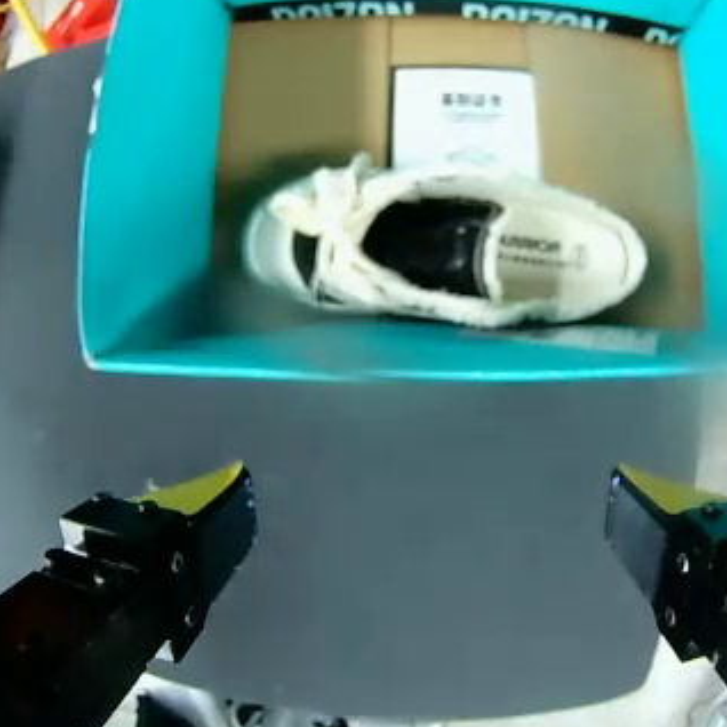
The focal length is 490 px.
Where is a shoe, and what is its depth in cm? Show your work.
Location: (442, 243)
Opposite edges: (436, 319), (454, 165)
Size in the image = √((454 - 436)² + (319 - 165)²) = 155 px
Physical size ≈ 8.4 cm
Distance from the camera = focal length · physical size / size in the image = 490 · 8.4 / 155 = 26.6 cm
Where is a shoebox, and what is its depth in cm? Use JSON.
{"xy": [275, 21], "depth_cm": 33.6}
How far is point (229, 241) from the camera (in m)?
0.340
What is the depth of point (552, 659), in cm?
35.3
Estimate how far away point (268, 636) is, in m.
0.349
